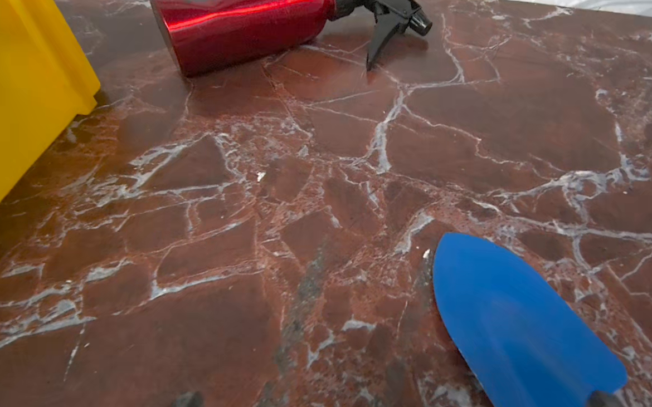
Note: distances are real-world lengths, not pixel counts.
- distance from point x=613, y=55 to point x=438, y=346: 29.4 centimeters
- camera range to point x=409, y=156: 22.9 centimeters
- point x=239, y=98 vs point x=358, y=341 depth delta: 9.7 centimeters
- point-to-point distance point x=409, y=156–point x=239, y=98: 12.1 centimeters
- farther target (point x=341, y=226, point x=438, y=346): Point x=341, y=226
